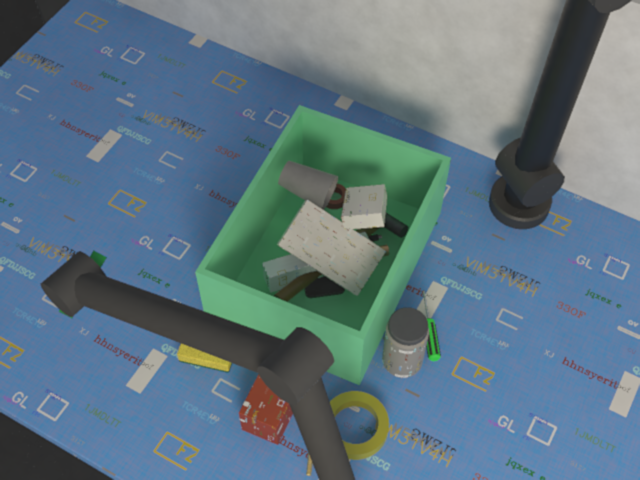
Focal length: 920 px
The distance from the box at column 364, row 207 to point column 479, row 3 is 0.40 m.
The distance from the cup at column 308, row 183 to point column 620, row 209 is 0.63 m.
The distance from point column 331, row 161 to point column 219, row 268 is 0.35 m.
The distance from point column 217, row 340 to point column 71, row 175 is 0.91 m.
